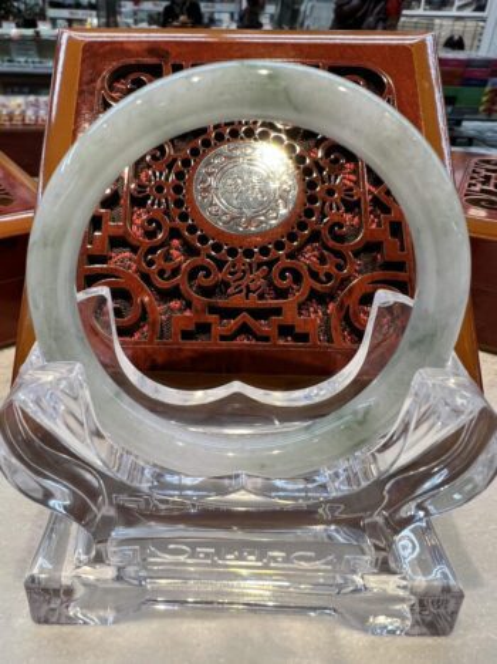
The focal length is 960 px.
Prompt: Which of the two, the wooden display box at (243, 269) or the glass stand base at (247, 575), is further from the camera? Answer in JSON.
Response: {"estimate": "wooden display box"}

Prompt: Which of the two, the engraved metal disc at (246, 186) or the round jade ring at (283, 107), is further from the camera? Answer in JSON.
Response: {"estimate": "engraved metal disc"}

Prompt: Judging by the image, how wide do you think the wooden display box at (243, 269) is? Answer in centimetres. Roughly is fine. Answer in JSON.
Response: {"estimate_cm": 11}

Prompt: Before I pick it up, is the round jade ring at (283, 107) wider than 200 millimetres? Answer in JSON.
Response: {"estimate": false}

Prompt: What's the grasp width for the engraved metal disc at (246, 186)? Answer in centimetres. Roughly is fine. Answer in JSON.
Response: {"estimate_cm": 2}

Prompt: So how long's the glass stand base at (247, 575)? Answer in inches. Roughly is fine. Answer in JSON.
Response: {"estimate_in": 3}

